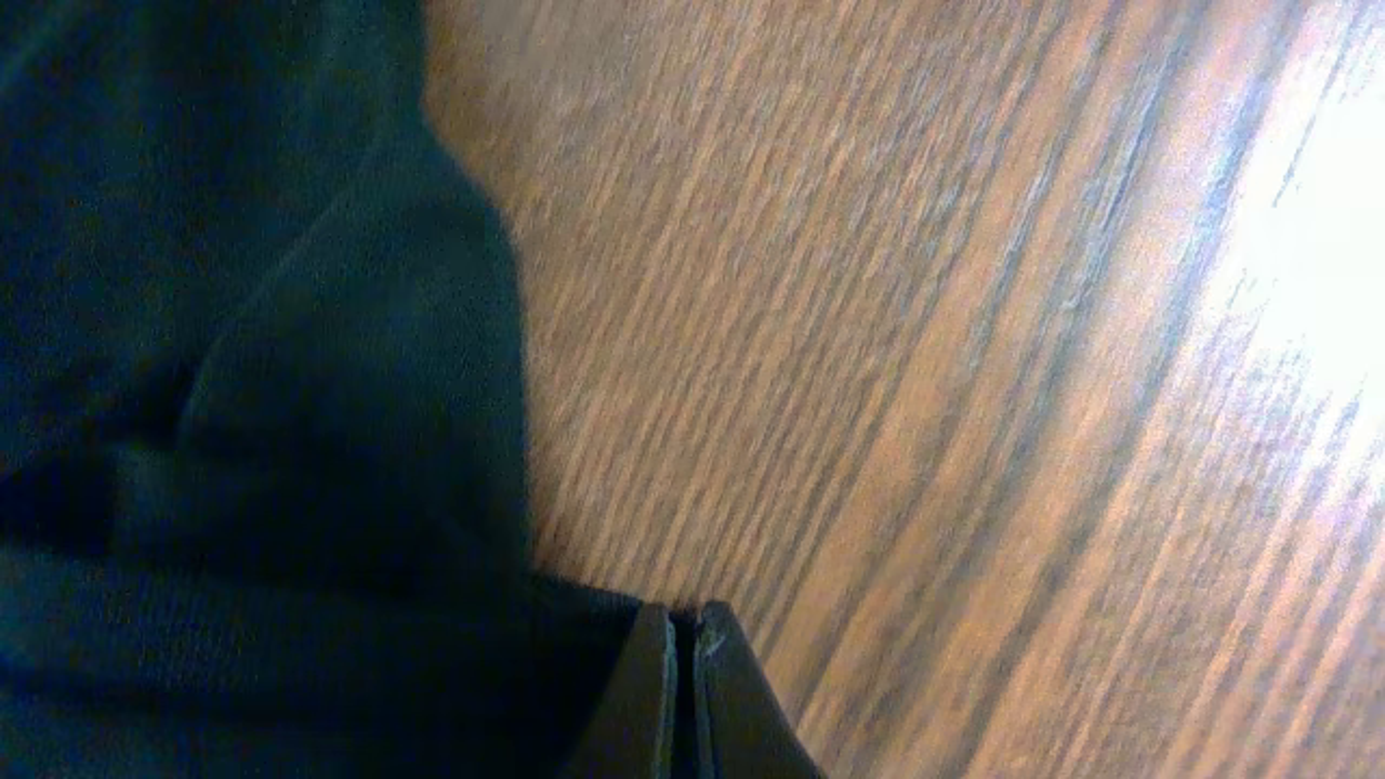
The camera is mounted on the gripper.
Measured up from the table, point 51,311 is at 2 centimeters.
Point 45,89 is 2 centimeters above the table.
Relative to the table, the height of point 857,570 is 0 centimeters.
